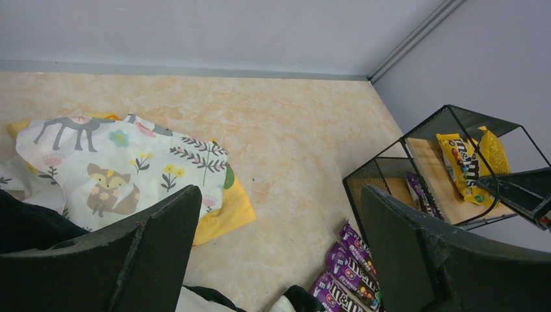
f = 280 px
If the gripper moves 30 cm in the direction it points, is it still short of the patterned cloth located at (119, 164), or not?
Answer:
no
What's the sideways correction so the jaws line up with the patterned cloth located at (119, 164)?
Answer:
left: 20.0 cm
